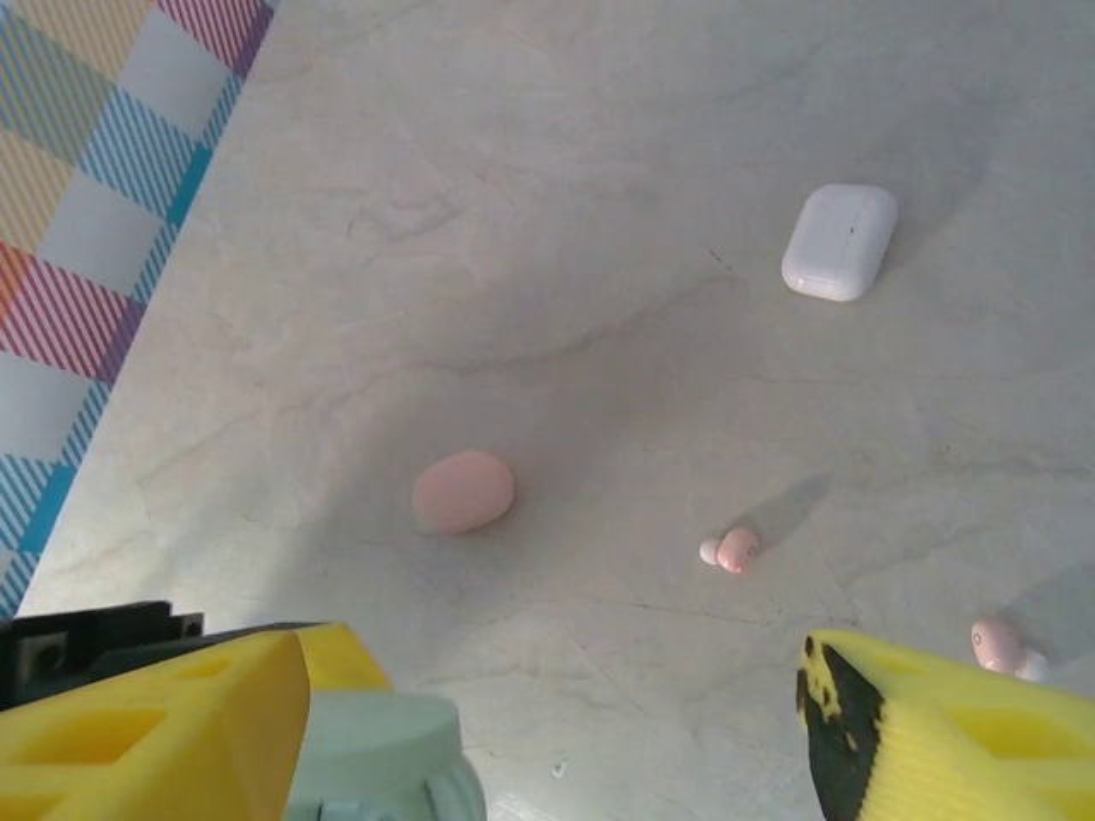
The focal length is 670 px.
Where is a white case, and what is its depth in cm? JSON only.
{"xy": [839, 240], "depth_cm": 32.5}
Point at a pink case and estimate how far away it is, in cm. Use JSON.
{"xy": [464, 490], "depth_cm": 37.7}
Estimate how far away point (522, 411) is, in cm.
40.4
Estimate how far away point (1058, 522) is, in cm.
27.3
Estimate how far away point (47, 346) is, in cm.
60.9
